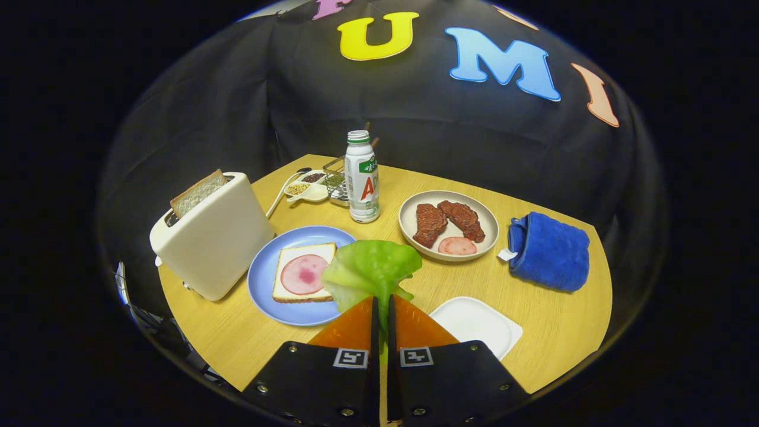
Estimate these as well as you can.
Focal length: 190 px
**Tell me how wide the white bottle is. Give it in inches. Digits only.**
2.4

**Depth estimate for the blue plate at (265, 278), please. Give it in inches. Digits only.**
11.0

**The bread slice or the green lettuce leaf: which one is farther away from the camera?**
bread slice

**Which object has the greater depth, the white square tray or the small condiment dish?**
small condiment dish

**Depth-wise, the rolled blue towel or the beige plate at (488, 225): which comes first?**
rolled blue towel

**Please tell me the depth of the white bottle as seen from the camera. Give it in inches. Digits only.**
13.2

